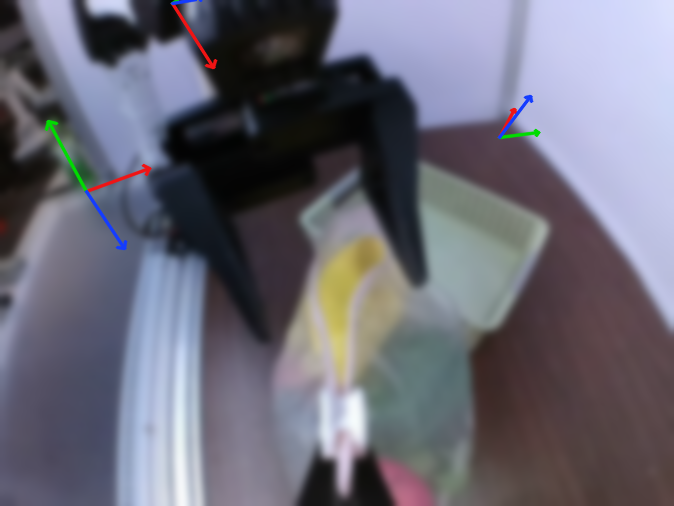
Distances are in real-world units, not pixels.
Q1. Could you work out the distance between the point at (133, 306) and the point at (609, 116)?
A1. 889 mm.

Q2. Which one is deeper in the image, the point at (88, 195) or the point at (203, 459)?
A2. The point at (88, 195).

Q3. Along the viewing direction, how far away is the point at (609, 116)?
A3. 487 mm.

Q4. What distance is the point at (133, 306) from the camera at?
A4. 513 mm.

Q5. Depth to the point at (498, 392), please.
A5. 384 mm.

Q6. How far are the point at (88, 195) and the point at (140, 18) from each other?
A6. 748 mm.

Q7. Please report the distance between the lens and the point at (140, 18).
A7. 182 mm.

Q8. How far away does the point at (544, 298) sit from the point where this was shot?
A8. 459 mm.

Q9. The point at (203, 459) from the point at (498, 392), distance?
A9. 368 mm.

